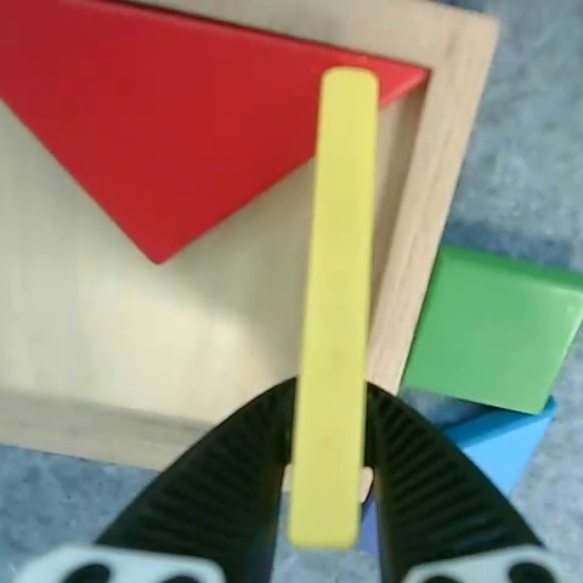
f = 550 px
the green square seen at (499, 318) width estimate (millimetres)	34
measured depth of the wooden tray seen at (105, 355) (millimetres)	139
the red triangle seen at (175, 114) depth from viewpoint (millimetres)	104
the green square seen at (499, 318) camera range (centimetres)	12
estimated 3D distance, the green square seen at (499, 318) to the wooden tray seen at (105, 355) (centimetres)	10
